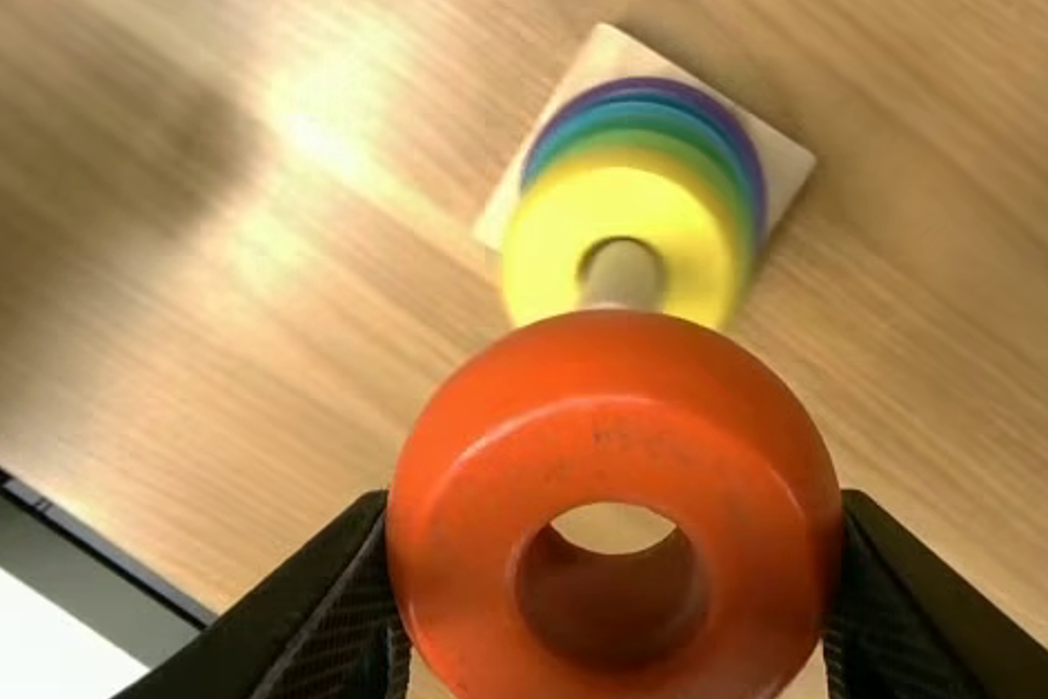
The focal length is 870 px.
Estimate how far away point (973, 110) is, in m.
0.29
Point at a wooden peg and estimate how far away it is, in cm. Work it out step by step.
Position in the image: (619, 274)
Edge pixels: (582, 272), (666, 276)
Span in the image = sqrt((666 - 582)^2 + (276 - 272)^2) = 84 px
Real span: about 1.6 cm
Distance = focal length * real span / span in the image = 870 * 1.6 / 84 = 16.6 cm
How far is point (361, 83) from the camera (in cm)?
30.4
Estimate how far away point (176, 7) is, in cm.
30.2
